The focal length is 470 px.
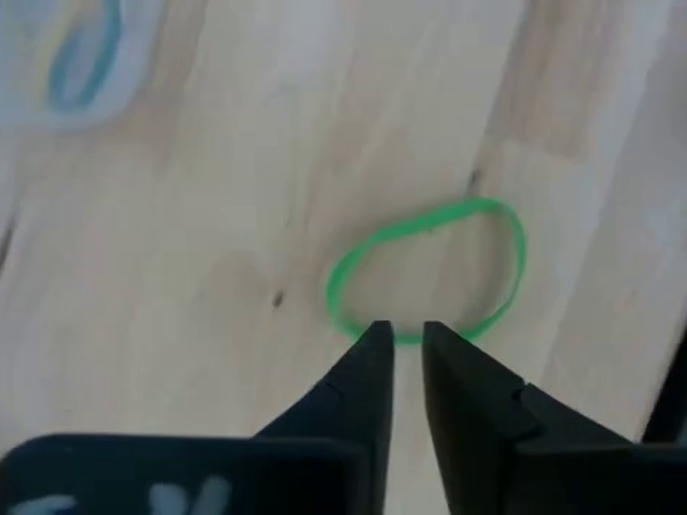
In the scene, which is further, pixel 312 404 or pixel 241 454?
pixel 312 404

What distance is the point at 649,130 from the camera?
15.2 centimetres

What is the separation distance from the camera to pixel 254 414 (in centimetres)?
15.8

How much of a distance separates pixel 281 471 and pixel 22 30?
16.0 cm

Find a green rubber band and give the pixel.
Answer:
(428, 272)

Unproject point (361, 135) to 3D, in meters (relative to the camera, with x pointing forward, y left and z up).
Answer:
(0.148, -0.006, 0.039)

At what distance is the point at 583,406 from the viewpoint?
0.537ft

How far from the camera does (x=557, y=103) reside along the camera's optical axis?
0.489 ft

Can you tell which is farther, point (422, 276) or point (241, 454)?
point (422, 276)

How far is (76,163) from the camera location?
0.474 feet

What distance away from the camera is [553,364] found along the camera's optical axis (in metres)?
0.161

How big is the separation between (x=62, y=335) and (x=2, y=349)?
2.0 cm

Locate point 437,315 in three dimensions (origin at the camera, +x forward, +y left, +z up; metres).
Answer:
(0.157, -0.032, -0.020)

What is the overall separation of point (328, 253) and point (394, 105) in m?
0.052

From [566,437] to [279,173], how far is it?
114 millimetres

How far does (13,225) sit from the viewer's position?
146mm

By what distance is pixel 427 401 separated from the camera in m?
0.097
